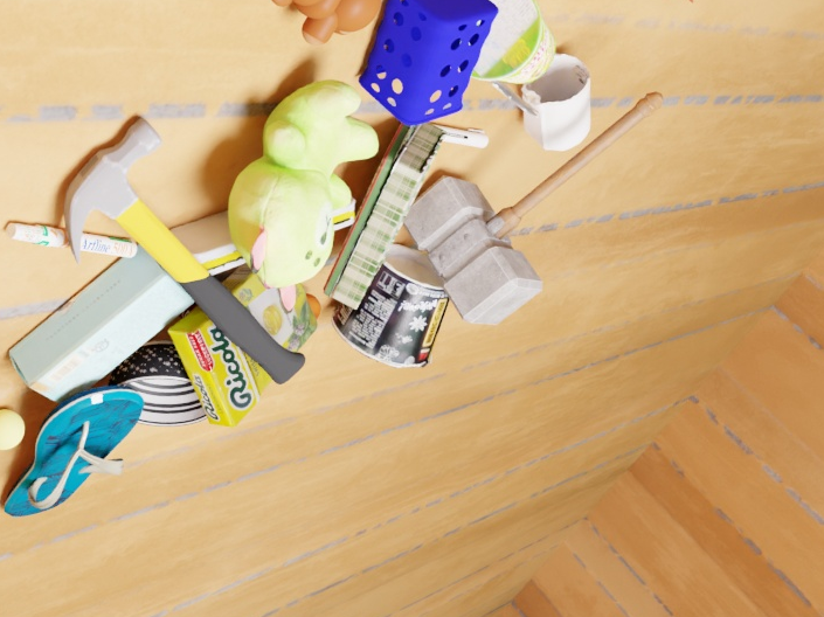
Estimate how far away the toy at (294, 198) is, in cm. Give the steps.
Edges: (351, 86), (258, 279)
Actual span parallel to the image plane ≈ 19.9 cm
Span in the image = sqrt((351 - 258)^2 + (279 - 86)^2) = 214 px
Focal length ≈ 1070 px
Depth = focal length * actual span / span in the image = 1070 * 19.9 / 214 = 99.5 cm
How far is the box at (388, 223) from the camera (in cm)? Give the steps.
Edges: (427, 123), (341, 304)
Actual span parallel to the image plane ≈ 21.9 cm
Span in the image = sqrt((427 - 341)^2 + (304 - 123)^2) = 200 px
Depth = focal length * actual span / span in the image = 1070 * 21.9 / 200 = 117.2 cm
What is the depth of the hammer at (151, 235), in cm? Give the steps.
Edges: (123, 132), (287, 382)
Actual span parallel to the image plane ≈ 27.8 cm
Span in the image = sqrt((287 - 123)^2 + (382 - 132)^2) = 299 px
Depth = focal length * actual span / span in the image = 1070 * 27.8 / 299 = 99.5 cm
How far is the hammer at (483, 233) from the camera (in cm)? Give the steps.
Edges: (421, 251), (662, 96)
Actual span parallel to the image plane ≈ 32.5 cm
Span in the image = sqrt((662 - 421)^2 + (251 - 96)^2) = 287 px
Depth = focal length * actual span / span in the image = 1070 * 32.5 / 287 = 121.2 cm
